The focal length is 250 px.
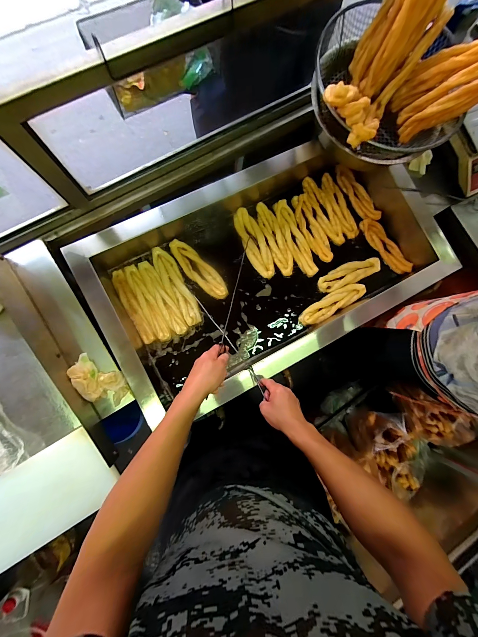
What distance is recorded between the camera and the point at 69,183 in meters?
0.63

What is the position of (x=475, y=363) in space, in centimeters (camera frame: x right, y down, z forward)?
(47.4, 9.0, 50.2)

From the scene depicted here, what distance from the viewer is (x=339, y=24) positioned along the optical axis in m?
0.62

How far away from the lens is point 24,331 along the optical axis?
1.886ft

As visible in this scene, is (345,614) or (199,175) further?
(199,175)

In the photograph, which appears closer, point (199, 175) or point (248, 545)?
point (248, 545)

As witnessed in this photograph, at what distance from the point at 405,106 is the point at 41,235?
1.07 m

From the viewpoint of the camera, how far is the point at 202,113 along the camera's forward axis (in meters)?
0.99

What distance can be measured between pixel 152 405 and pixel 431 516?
1.23 meters

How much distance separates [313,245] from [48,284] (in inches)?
33.44

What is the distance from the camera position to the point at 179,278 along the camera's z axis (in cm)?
79.6

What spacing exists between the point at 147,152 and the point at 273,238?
1768mm

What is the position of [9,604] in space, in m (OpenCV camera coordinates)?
(-0.975, 1.216, 1.066)

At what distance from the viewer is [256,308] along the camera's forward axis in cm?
81.8

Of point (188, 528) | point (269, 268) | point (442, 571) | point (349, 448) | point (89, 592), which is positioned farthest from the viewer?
point (349, 448)

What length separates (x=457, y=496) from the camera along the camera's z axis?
38.72 inches

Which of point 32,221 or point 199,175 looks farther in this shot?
point 199,175

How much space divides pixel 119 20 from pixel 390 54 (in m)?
0.61

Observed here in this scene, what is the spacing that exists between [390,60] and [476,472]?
1381 millimetres

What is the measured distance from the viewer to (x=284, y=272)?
0.83 metres

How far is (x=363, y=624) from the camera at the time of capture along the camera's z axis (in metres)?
0.21

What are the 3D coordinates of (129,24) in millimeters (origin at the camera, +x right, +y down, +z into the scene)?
(-228, -615, 523)

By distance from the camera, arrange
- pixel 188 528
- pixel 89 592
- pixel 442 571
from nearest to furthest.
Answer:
pixel 89 592 < pixel 442 571 < pixel 188 528
